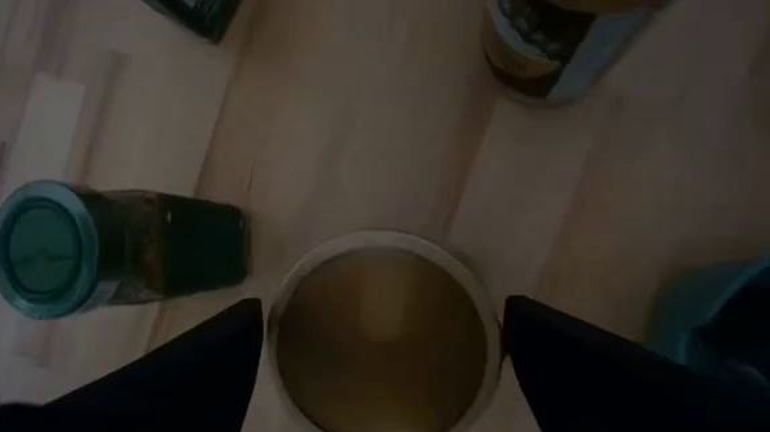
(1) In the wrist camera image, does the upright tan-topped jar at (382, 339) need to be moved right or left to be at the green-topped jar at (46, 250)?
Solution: Left
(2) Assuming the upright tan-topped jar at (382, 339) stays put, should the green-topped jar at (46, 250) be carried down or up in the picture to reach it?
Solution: Down
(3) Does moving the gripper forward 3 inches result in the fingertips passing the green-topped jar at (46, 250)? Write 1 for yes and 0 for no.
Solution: 1
